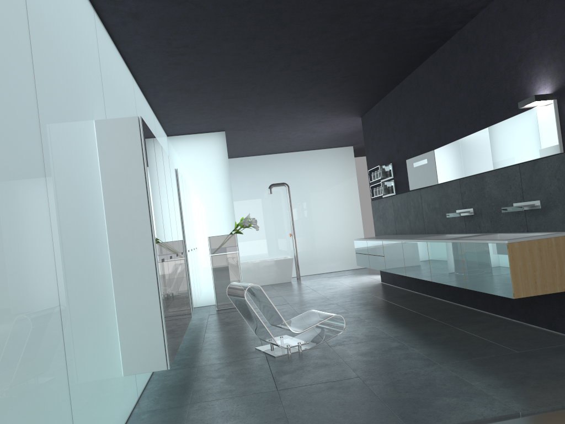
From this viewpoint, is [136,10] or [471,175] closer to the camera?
[136,10]

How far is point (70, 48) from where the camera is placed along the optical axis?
375 centimetres

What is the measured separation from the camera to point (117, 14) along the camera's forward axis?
4.92m

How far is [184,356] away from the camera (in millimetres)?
6211

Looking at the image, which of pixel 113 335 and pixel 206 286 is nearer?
pixel 113 335

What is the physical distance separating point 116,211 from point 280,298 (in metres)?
6.67

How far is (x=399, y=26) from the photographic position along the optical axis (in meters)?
6.09

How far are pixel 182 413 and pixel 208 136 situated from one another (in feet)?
24.8

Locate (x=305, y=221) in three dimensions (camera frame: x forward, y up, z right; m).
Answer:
(14.86, 0.05, 0.71)

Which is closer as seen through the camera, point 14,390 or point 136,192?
point 14,390

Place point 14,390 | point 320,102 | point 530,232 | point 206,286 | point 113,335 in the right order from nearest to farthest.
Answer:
point 14,390, point 113,335, point 530,232, point 320,102, point 206,286

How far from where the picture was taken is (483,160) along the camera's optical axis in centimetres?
620

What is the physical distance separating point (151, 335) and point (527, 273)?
139 inches

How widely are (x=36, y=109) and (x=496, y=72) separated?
199 inches

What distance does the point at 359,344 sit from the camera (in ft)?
18.8

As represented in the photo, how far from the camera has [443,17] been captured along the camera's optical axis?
600cm

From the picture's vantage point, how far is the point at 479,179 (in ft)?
21.0

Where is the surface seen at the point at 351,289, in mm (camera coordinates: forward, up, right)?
(10651, -1444, 1496)

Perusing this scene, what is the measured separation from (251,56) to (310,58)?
89cm

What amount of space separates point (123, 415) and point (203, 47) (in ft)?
13.9

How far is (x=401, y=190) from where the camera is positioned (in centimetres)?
924

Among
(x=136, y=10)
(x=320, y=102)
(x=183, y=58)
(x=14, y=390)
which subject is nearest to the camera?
(x=14, y=390)

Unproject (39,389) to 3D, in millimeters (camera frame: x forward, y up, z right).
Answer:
(2434, -830, -1209)
